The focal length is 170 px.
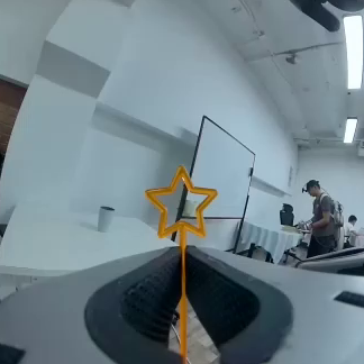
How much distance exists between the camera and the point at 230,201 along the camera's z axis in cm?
184.7

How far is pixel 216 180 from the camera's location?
1604mm

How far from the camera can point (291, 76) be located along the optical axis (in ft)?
7.147

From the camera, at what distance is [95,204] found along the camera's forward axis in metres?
1.195

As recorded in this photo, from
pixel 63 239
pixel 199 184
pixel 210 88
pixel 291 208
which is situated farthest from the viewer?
pixel 291 208

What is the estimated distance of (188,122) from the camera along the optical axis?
1.484m

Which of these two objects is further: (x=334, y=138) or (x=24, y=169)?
(x=334, y=138)

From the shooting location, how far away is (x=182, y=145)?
1.673 meters

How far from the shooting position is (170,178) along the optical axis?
5.357 feet

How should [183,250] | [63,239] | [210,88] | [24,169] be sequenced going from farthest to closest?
1. [210,88]
2. [24,169]
3. [63,239]
4. [183,250]

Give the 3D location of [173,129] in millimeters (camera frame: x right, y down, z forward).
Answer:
(-71, -441, 1382)

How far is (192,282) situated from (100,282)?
0.059 metres

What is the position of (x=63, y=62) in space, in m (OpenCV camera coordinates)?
(-0.638, -0.630, 0.662)

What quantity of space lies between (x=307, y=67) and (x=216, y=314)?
123.49 inches

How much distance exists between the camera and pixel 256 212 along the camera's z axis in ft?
9.966

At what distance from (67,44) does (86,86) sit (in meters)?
0.270

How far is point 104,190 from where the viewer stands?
1221 mm

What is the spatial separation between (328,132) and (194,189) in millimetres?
5030

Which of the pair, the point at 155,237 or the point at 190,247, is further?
the point at 155,237

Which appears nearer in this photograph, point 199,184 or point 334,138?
point 199,184

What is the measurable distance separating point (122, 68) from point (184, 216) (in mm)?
1215

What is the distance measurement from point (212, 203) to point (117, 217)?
0.893 m

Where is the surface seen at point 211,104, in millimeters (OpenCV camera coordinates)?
(321, -828, 1673)
